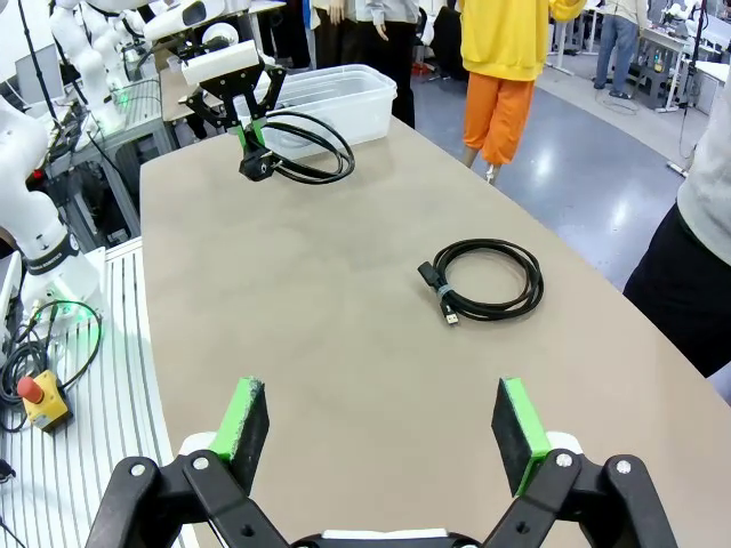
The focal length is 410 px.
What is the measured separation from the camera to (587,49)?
15.465 ft

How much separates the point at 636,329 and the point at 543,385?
170 mm

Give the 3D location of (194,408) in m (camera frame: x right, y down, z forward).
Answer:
(-0.197, 0.137, 0.425)

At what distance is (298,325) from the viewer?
501 mm

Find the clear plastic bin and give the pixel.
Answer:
[344, 86]

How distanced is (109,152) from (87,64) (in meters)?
0.424

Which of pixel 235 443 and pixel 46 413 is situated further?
pixel 46 413

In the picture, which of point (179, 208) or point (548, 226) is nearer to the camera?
point (179, 208)

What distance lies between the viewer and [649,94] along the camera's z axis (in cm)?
350.9

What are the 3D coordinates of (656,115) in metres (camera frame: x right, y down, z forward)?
(2.904, -1.733, 3.183)

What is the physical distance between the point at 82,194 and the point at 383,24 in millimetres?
1750

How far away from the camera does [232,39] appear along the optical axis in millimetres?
355

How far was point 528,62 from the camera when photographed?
142.2 centimetres

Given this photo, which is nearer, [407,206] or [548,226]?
[407,206]

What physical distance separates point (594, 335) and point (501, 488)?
9.17 inches

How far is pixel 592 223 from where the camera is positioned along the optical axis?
2.020 m

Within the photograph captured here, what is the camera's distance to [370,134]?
815mm

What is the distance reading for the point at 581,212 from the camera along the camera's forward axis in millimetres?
2093
